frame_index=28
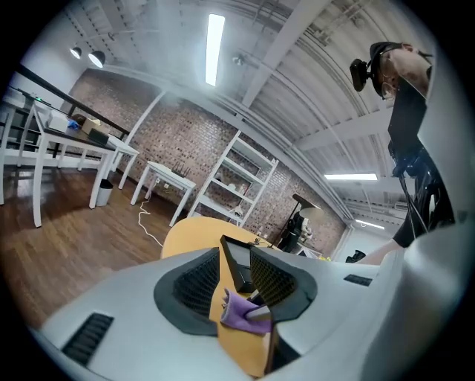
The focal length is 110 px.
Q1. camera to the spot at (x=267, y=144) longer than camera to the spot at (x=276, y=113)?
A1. yes

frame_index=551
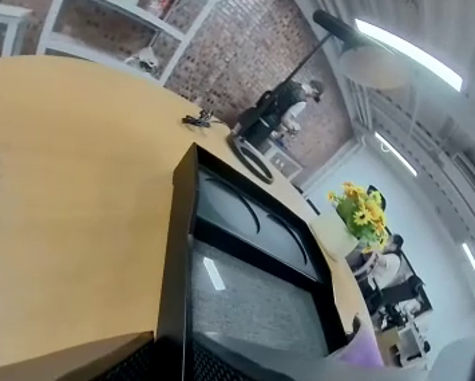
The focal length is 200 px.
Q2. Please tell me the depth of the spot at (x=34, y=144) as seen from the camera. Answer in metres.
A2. Its depth is about 0.12 m.

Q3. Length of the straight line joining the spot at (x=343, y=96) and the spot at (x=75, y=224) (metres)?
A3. ~5.03 m

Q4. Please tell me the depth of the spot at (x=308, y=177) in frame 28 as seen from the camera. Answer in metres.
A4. About 3.12 m from the camera.

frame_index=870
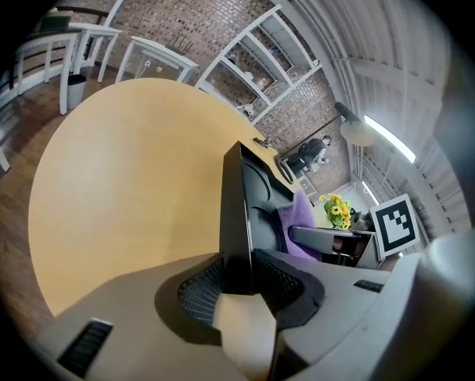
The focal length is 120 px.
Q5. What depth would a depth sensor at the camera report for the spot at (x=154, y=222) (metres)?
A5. The camera is 0.09 m from the spot at (x=154, y=222).

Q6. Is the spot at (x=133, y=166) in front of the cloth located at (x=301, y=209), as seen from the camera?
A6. yes

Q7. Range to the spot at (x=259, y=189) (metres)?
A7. About 0.17 m.

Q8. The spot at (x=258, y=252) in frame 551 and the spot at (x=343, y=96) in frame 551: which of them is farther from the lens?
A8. My answer is the spot at (x=343, y=96) in frame 551.

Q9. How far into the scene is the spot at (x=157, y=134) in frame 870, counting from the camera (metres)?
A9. Somewhere near 0.15 m.

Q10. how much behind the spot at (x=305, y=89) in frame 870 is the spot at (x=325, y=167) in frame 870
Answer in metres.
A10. The gap is 1.73 m.

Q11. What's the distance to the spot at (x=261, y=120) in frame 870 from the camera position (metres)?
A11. I'd estimate 2.18 m.

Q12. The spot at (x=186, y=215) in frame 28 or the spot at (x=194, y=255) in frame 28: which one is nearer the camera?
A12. That's the spot at (x=194, y=255) in frame 28.

